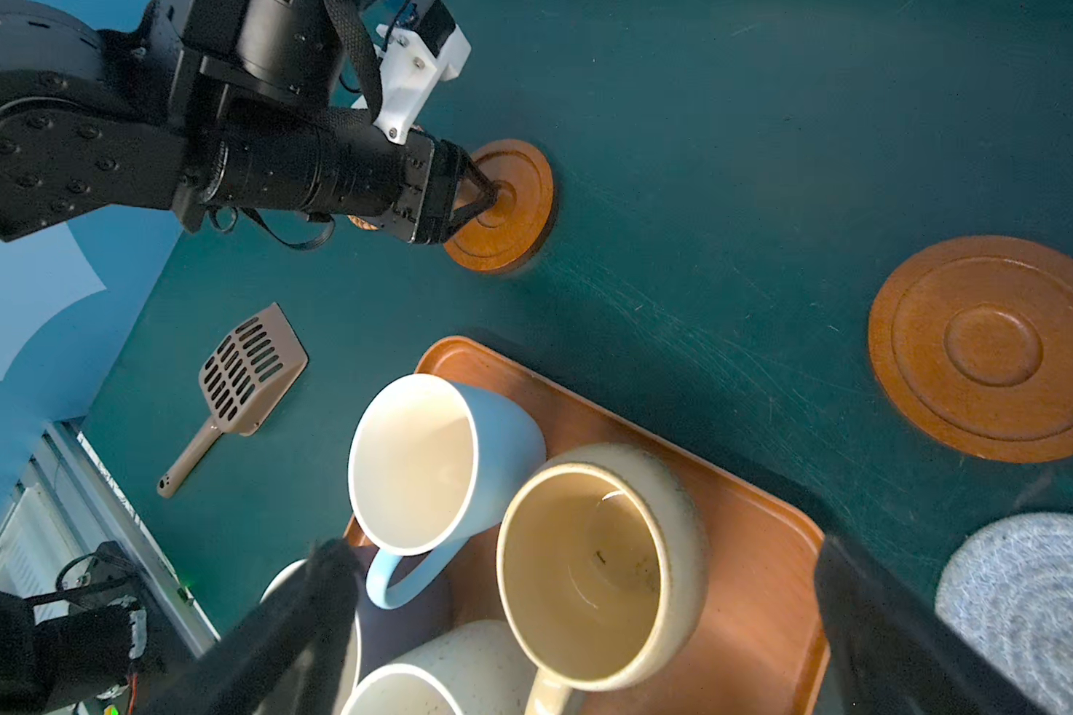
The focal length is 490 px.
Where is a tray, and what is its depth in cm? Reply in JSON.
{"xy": [733, 697], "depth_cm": 25.9}
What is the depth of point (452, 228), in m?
0.360
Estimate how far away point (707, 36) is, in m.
0.380
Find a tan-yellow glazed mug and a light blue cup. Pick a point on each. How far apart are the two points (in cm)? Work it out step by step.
Tan-yellow glazed mug: at (602, 537), depth ≈ 30.4 cm
Light blue cup: at (447, 443), depth ≈ 30.2 cm
Gap across the image ≈ 11.0 cm
Depth gap = 30.4 − 30.2 = 0.2 cm
Straight-line distance = √(gap across the image² + depth gap²) = √(11.0² + 0.2²) = 11.0 cm
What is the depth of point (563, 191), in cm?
39.4
